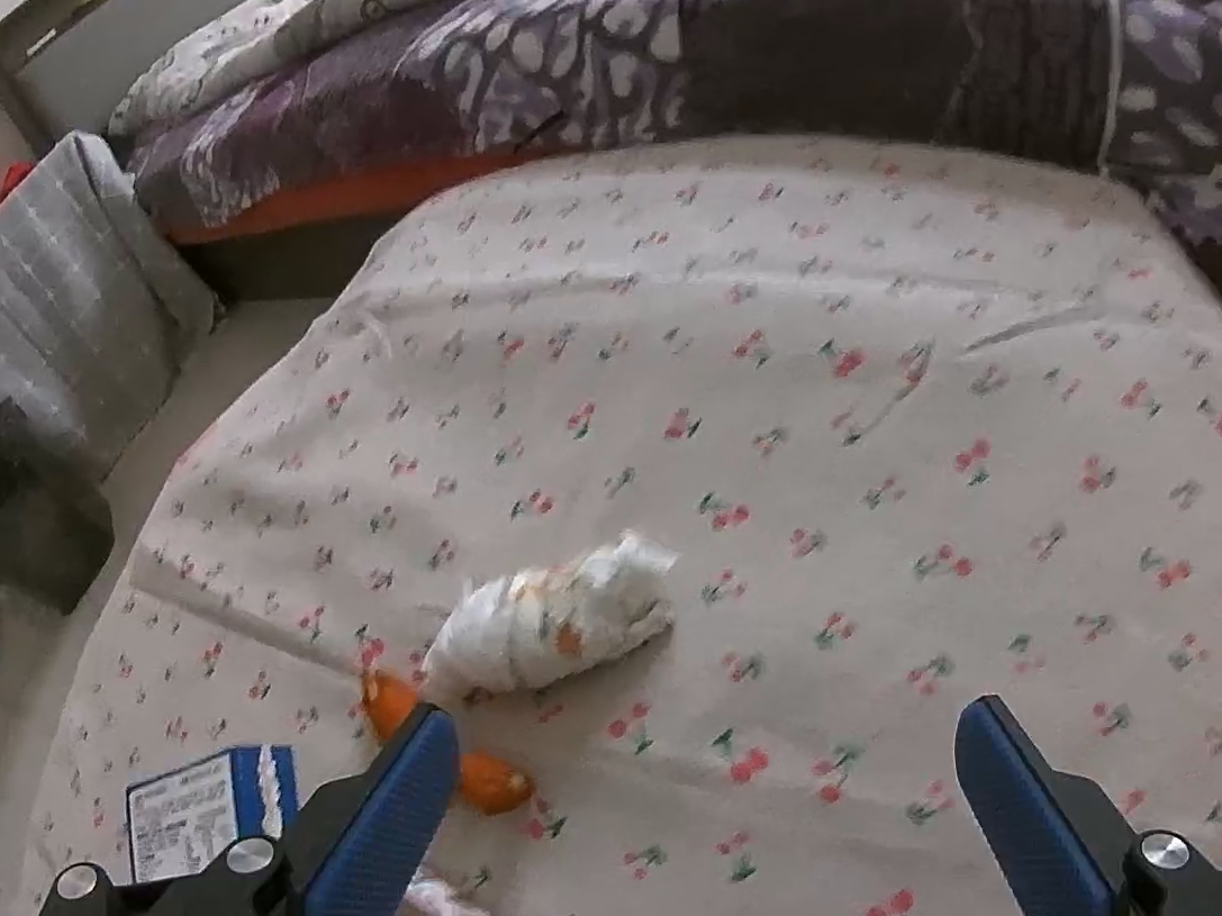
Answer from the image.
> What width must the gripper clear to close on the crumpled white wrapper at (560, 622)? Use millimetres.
~38 millimetres
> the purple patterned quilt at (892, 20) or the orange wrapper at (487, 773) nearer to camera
the orange wrapper
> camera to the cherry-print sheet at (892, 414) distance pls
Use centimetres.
~24 centimetres
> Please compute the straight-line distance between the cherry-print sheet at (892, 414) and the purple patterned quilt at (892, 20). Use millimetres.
~268 millimetres
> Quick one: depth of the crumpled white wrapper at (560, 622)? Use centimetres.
~20 centimetres
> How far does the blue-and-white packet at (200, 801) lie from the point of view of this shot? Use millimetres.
~209 millimetres
